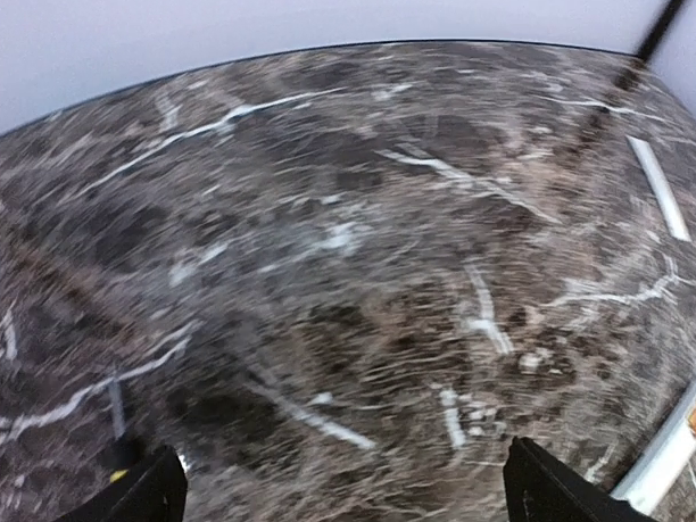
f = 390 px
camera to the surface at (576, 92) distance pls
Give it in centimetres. Its depth is about 41.9 cm.
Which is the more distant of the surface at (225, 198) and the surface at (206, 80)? The surface at (206, 80), I'd say.
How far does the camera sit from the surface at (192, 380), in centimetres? About 21.9 cm.
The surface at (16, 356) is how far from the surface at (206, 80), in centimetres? I'd say 30.9 cm.
